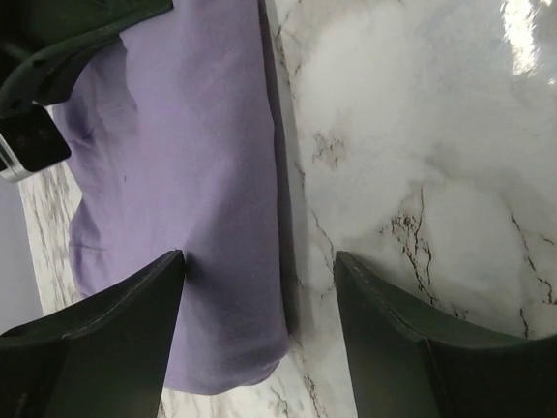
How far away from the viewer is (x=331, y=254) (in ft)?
0.515

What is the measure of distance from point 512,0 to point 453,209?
59mm

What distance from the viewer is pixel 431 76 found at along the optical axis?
11.7cm

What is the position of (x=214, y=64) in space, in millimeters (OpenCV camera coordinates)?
(-26, -58, 151)

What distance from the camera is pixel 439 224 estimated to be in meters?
0.123

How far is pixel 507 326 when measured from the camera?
0.372 feet

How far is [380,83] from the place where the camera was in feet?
0.425

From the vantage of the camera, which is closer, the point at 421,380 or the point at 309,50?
the point at 421,380

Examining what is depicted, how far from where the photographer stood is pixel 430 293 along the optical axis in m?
0.129

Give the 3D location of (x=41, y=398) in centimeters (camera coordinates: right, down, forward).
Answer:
(-3.8, 3.0, 6.0)

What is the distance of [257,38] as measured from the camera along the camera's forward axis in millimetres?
157

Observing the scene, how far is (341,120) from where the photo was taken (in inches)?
5.61

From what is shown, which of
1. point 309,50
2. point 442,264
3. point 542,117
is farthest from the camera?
point 309,50

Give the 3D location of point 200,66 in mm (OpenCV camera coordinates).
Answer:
(-31, -57, 152)

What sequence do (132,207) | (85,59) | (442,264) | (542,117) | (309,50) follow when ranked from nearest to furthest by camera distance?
(542,117) < (442,264) < (309,50) < (85,59) < (132,207)

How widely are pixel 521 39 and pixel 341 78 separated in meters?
0.057

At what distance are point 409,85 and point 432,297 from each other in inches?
2.80

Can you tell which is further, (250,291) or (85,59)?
(85,59)

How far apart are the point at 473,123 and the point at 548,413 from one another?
9.0 centimetres

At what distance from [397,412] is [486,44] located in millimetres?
98

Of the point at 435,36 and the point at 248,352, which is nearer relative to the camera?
the point at 435,36

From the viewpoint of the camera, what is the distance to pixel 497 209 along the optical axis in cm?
11.0

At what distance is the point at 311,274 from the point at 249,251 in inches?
1.21
